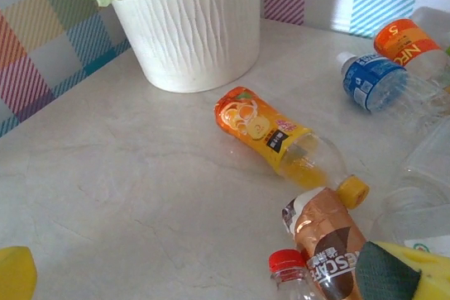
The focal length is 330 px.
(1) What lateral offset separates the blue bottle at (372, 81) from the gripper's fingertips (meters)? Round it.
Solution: Right by 0.22 m.
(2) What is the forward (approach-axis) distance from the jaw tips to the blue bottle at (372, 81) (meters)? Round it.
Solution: About 0.32 m.
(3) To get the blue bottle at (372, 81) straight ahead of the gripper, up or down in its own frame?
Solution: Down.
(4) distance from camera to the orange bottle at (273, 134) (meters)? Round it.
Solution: About 0.37 m.
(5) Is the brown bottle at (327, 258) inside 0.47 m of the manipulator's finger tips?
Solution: Yep.
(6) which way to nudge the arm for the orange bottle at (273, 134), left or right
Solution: Right.
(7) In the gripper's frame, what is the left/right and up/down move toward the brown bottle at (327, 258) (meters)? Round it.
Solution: Right by 0.11 m, down by 0.13 m.
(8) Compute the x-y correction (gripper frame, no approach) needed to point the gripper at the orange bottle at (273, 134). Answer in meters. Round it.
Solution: Right by 0.09 m, down by 0.08 m.
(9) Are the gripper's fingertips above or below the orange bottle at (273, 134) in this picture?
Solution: Below.
